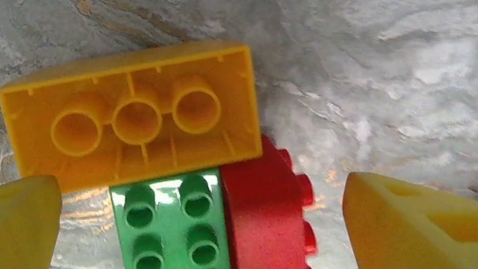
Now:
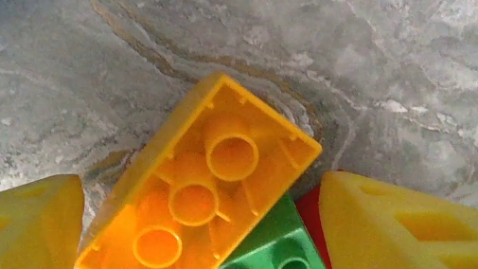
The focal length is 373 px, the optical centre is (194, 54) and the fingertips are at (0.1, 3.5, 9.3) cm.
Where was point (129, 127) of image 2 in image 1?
[36, 60]
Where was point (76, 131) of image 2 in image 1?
out of view
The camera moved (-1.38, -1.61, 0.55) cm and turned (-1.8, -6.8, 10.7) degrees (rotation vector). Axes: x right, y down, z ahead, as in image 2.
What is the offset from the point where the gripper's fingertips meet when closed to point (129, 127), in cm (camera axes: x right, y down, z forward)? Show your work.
In image 1: (36, 60)
Lens distortion: small
Corrected for the turn = (36, 60) rotated by (1.8, 6.8, -10.7) degrees = (88, 72)
Disparity in y = 72 - 127 = -55 px
Pixels from centre = 72 - 54 = 18 px
Depth = (focal length · move down - pixels from centre · move ahead) / disparity = (373 · (-1.61) - 18 · 0.55) / (-55) = (-600.53 - 9.9) / (-55) = -610.43 / (-55) = 11.1 cm
Right of the camera = (x - centre x) · depth / focal length = (129 - 194) · 11.1 / 373 = -1.9 cm
Down from the camera = (y - centre y) · depth / focal length = (127 - 54) · 11.1 / 373 = 2.2 cm
Offset = (right, down, depth) - fingertips = (-1.9, 2.2, 11.1) - (0.1, 3.5, 9.3) = (-2.0, -1.3, 1.8) cm
Would closing now pinch that exact spot? no
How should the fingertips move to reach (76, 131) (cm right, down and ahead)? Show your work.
In image 1: out of view, so can't triangulate
Depth by eye ≈ 11.2 cm
Right of the camera = (x - centre x) · depth / focal length = (76 - 194) · 11.2 / 373 = -3.5 cm
Down from the camera = (y - centre y) · depth / focal length = (131 - 54) · 11.2 / 373 = 2.3 cm
Offset = (right, down, depth) - fingertips = (-3.5, 2.3, 11.2) - (0.1, 3.5, 9.3) = (-3.6, -1.2, 1.9) cm
Would closing now pinch that exact spot? no
